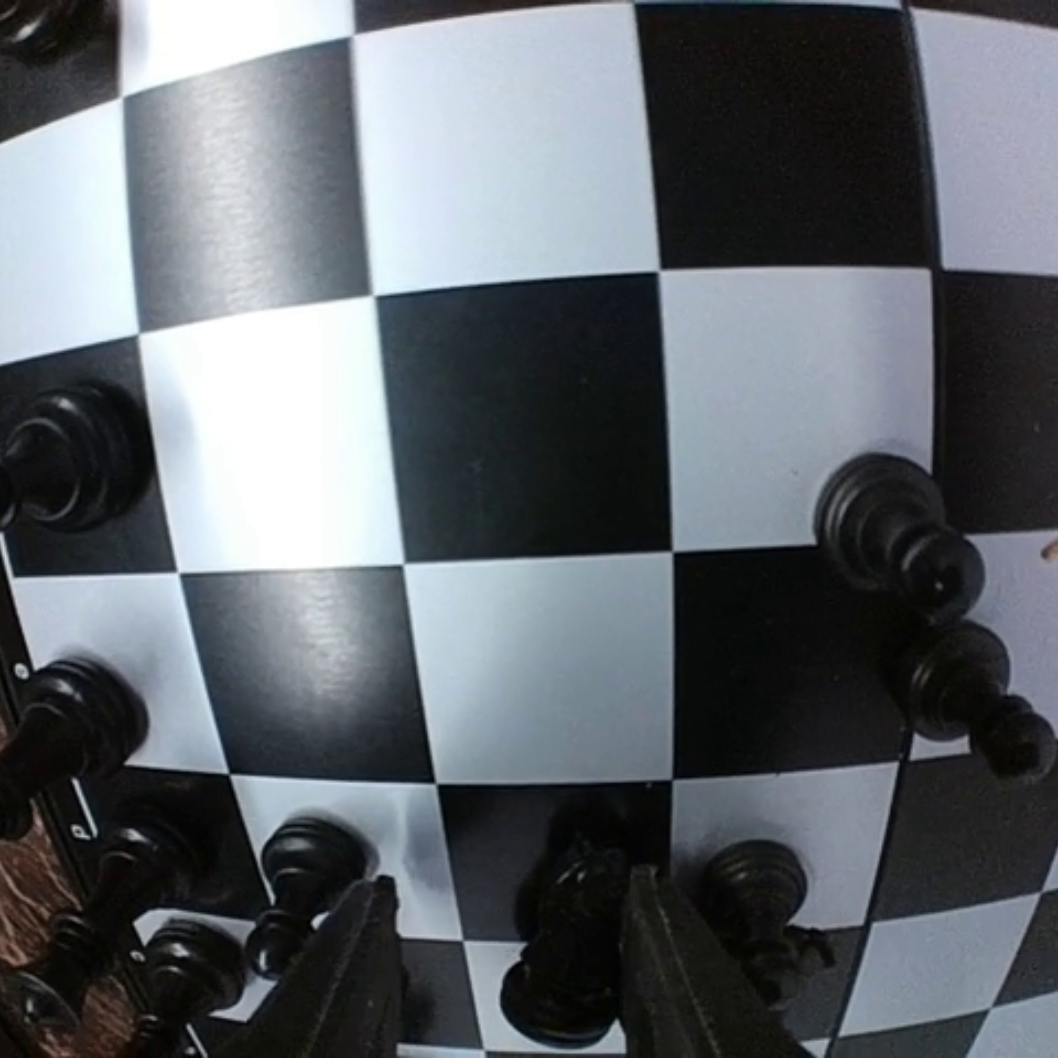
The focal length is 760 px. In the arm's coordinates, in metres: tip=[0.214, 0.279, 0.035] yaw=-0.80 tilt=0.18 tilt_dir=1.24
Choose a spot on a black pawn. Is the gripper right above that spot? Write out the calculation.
Black pawn: at (878, 519)
Where the gripper would land: (512, 906)
Offset right in the image ≈ 0.038 m
Offset up in the image ≈ 0.056 m
Image right, in the arm's axes = (cos(yaw), sin(yaw)) = (cos(-0.80), sin(-0.80)) = (0.697, -0.717)
Image up, in the arm's axes = (-sin(yaw), cos(yaw)) = (0.717, 0.697)
Move = offset right × image right + offset up × image up = 0.038 × (0.697, -0.717) + 0.056 × (0.717, 0.697) = (0.067, 0.012) m
Goal = tip + move = (0.214, 0.279) + (0.067, 0.012) = (0.281, 0.291) m
Length of the move = √(0.067² + 0.012²) = 0.068 m
Lined up (within 0.02 m)? 0.068 ≥ 0.02, so no
